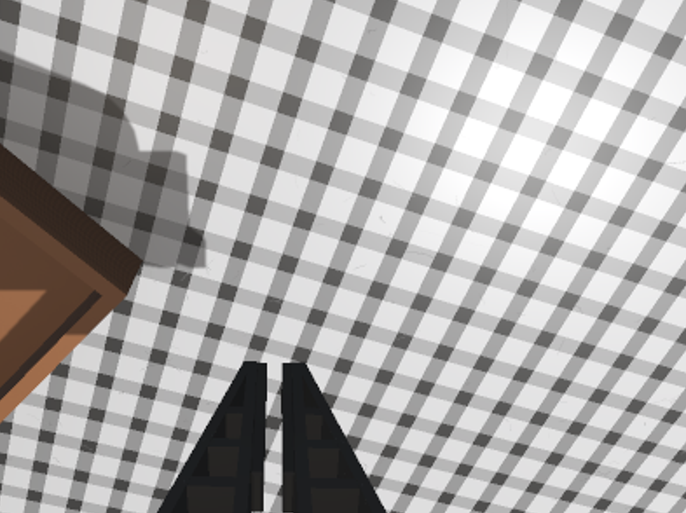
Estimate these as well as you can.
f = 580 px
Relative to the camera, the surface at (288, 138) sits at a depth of 159 mm.
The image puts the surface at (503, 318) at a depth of 192 mm.
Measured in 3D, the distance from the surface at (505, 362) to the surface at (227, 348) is 92 mm.
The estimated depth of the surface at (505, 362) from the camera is 199 mm.
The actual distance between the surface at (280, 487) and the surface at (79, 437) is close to 75 mm.
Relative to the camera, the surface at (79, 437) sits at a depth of 190 mm.
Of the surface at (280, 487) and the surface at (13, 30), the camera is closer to the surface at (13, 30).
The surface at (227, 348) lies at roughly 183 mm from the camera.
